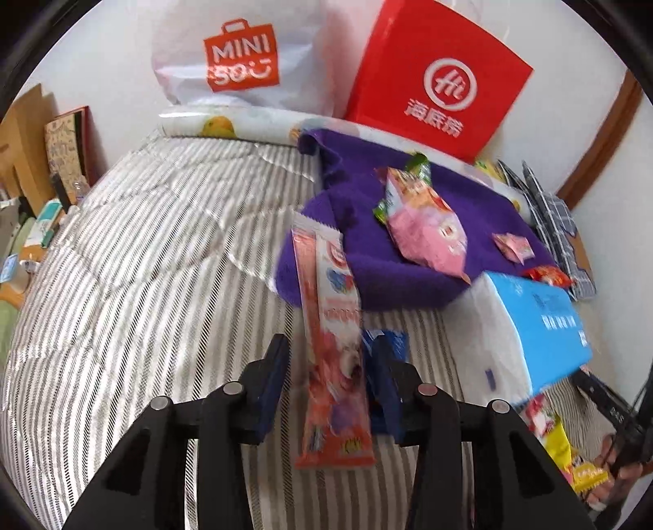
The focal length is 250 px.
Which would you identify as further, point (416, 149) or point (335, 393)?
point (416, 149)

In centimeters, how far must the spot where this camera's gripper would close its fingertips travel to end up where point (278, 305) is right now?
4.1

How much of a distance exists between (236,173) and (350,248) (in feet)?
0.453

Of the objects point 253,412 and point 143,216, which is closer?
point 253,412

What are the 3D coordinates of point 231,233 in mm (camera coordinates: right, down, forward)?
(-75, -33, 174)

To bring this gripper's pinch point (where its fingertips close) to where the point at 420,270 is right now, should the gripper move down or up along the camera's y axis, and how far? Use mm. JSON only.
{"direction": "up", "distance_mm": 39}

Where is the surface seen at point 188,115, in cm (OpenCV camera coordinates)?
(-17.0, -19.2, 21.5)

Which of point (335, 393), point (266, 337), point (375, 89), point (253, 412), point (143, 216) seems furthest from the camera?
point (375, 89)

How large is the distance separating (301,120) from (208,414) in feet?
0.956

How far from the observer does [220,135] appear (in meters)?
0.243

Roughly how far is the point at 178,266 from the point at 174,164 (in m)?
0.142

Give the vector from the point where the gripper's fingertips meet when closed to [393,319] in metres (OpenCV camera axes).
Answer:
(0.042, -0.006, 0.035)

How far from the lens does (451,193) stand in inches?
12.42

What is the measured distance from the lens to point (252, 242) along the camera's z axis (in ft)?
0.572

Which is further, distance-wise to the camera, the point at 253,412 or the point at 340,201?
the point at 340,201

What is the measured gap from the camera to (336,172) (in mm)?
218

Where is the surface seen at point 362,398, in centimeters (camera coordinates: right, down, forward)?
(1.4, 5.5, 10.4)

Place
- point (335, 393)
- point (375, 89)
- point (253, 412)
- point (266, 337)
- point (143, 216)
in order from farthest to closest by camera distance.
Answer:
point (375, 89) → point (143, 216) → point (266, 337) → point (335, 393) → point (253, 412)

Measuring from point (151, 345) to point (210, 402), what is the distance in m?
0.076

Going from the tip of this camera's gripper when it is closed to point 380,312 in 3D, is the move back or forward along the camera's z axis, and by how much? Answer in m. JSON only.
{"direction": "forward", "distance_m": 0.035}

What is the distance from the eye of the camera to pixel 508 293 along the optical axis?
0.130 m

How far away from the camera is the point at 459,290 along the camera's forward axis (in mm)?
161

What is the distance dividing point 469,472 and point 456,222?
0.561 ft

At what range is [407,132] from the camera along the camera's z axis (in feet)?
1.051

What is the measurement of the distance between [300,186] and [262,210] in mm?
56

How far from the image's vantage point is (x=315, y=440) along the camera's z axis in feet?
0.306

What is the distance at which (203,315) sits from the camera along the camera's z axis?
0.427 feet
